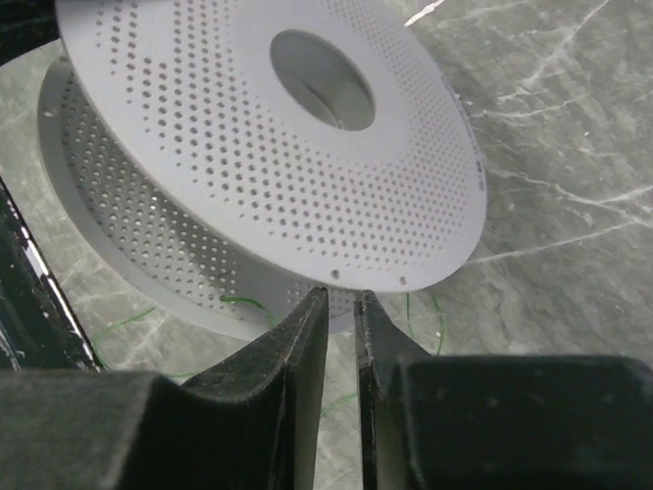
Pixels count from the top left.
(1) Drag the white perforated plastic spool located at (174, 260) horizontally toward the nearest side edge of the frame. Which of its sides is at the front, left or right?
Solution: left
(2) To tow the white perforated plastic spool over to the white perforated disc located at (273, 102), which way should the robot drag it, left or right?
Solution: right
